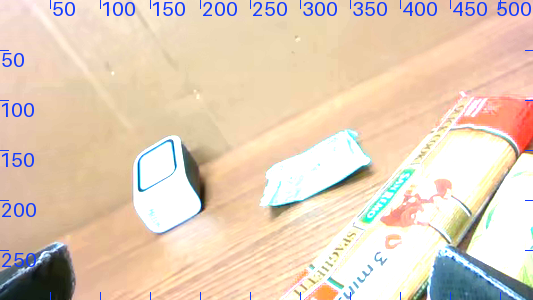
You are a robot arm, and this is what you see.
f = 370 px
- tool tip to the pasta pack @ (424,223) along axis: 14.9 cm
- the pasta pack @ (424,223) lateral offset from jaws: 12.9 cm right
